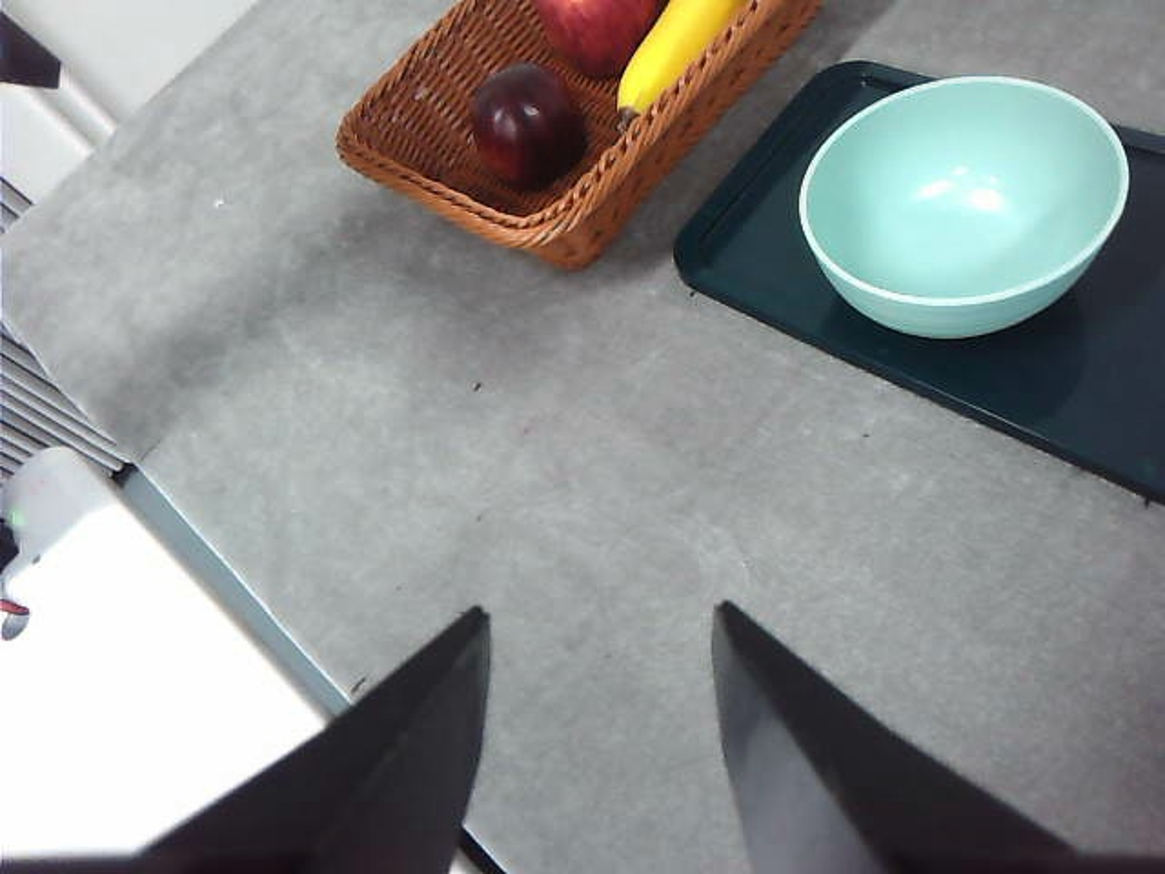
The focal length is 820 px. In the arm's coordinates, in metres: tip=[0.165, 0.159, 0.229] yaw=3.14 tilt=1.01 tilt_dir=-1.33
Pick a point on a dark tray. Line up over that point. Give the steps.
Dark tray: pixel (1069, 381)
Spot straight below the gripper: (807, 836)
Gap right in the image ≈ 0.127 m
Gap up in the image ≈ 0.159 m
Image right, in the arm's axes = (cos(yaw), sin(yaw)) = (cos(3.14), sin(3.14)) = (-1.000, 0.002)
Image up, in the arm's axes = (-sin(yaw), cos(yaw)) = (-0.002, -1.000)
Move = gap right × image right + gap up × image up = 0.127 × (-1.000, 0.002) + 0.159 × (-0.002, -1.000) = (-0.127, -0.159) m
Goal = tip + move = (0.165, 0.159) + (-0.127, -0.159) = (0.038, 0.000) m
Distance to move = √((-0.127)² + (-0.159)²) = 0.203 m
Lined up before the move (within 0.02 m)? 0.203 ≥ 0.02, so no
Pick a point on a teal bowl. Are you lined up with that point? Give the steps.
Teal bowl: pixel (965, 199)
Spot straight below the gripper: (807, 836)
Gap right in the image ≈ 0.111 m
Gap up in the image ≈ 0.260 m
Image right, in the arm's axes = (cos(yaw), sin(yaw)) = (cos(3.14), sin(3.14)) = (-1.000, 0.002)
Image up, in the arm's axes = (-sin(yaw), cos(yaw)) = (-0.002, -1.000)
Move = gap right × image right + gap up × image up = 0.111 × (-1.000, 0.002) + 0.260 × (-0.002, -1.000) = (-0.112, -0.260) m
Goal = tip + move = (0.165, 0.159) + (-0.112, -0.260) = (0.053, -0.101) m
Distance to move = √((-0.112)² + (-0.260)²) = 0.283 m
Lined up (within 0.02 m)? 0.283 ≥ 0.02, so no
